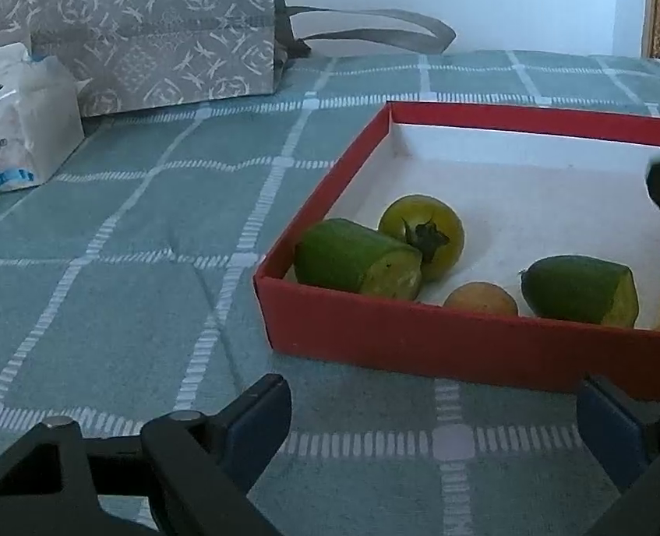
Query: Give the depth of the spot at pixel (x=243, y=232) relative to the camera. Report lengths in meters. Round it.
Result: The depth is 0.29 meters.
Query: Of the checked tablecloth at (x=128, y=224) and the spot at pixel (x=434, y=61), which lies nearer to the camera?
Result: The checked tablecloth at (x=128, y=224) is nearer.
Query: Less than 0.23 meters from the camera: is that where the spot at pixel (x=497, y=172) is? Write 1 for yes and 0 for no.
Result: 0
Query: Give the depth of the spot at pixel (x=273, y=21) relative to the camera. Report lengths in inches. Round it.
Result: Roughly 18 inches from the viewpoint.
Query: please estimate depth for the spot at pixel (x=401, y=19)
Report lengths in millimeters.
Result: Approximately 534 millimeters.
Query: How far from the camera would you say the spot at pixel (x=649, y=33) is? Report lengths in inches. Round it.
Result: 23 inches from the camera.
